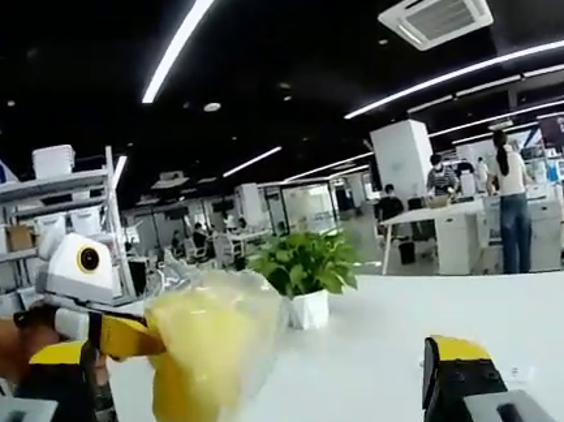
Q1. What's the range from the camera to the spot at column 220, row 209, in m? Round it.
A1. 5.7 metres.

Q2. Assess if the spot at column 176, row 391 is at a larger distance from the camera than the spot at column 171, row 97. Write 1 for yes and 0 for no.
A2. 0

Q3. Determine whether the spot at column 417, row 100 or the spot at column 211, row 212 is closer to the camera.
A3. The spot at column 417, row 100.

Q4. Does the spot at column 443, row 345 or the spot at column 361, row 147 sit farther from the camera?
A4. The spot at column 361, row 147.

